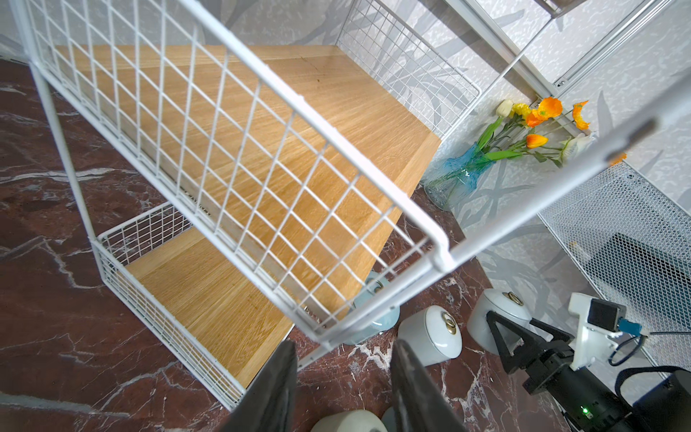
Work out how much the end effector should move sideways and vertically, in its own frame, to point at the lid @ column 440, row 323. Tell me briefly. You'd move 149 millimeters to the right and 221 millimeters down.
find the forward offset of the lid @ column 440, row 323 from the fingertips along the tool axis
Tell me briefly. Around 201 millimeters forward.
